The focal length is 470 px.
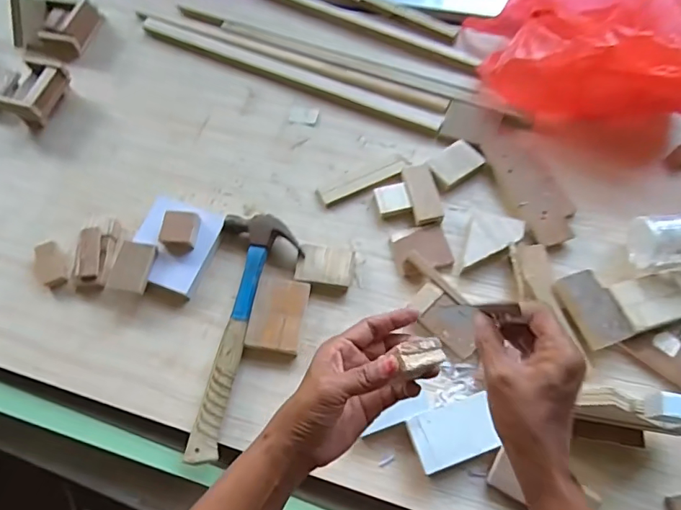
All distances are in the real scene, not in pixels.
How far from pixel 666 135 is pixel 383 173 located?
36.9 centimetres

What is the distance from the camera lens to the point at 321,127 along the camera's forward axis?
0.665 meters

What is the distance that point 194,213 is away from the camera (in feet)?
1.892

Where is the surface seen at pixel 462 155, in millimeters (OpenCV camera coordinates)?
(158, -129, 611)

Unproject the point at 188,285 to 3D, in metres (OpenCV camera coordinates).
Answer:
(-0.183, 0.037, 0.555)

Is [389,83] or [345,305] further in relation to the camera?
[389,83]

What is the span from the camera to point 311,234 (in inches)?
23.53

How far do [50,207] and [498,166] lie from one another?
0.606 metres

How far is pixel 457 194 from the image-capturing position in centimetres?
61.1

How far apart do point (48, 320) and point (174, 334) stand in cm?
16.5

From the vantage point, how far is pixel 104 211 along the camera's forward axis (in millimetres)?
622

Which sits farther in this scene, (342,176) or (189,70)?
(189,70)

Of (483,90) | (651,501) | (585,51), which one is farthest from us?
(483,90)

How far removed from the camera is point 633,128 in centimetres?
62.6

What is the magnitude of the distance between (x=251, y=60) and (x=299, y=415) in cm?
57.9

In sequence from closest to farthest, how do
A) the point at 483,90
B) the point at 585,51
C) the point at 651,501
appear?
the point at 651,501 < the point at 585,51 < the point at 483,90

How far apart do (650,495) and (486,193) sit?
353mm

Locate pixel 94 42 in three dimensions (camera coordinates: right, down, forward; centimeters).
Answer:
(-41.7, -35.9, 75.8)

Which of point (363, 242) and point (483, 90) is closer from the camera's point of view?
point (363, 242)

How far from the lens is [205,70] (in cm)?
71.7

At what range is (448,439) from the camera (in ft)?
1.575

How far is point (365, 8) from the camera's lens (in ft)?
2.394

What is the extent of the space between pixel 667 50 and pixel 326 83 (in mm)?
418
